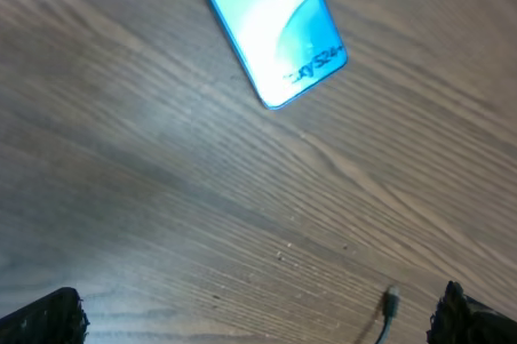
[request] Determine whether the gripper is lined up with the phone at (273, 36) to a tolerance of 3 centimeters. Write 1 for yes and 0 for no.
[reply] 0
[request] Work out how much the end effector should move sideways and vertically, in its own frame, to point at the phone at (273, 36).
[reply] right by 0.6 centimeters / up by 4.8 centimeters
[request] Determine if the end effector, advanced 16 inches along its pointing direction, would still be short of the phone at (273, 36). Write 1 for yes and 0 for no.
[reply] 0
